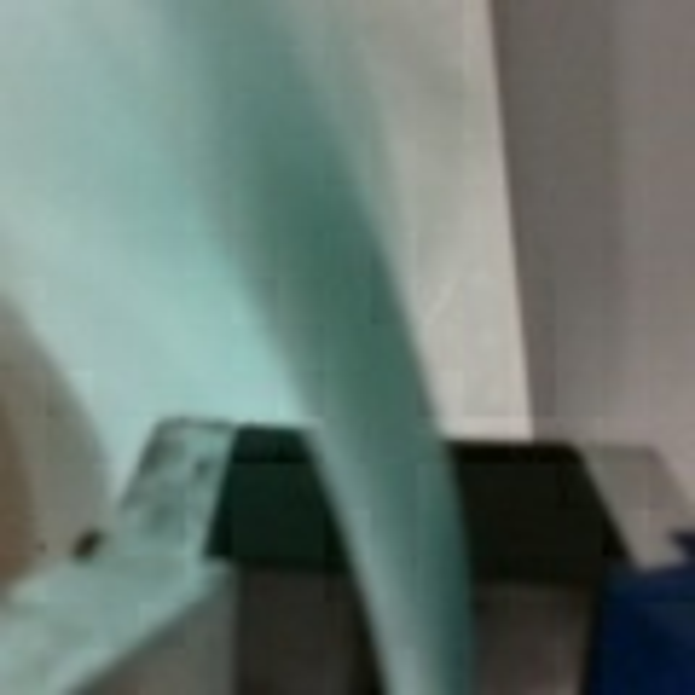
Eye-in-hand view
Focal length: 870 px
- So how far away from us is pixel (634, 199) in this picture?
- About 16.5 cm.
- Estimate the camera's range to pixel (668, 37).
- I'd estimate 15.6 cm.
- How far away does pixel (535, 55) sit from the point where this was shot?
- Roughly 16.3 cm.
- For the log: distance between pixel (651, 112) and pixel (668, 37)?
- About 1.3 cm, straight-line.
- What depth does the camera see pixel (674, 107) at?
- 15.9 cm or so.
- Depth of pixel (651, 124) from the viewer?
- Somewhere near 16.1 cm.
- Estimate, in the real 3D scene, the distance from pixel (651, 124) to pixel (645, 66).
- Around 1.0 cm.
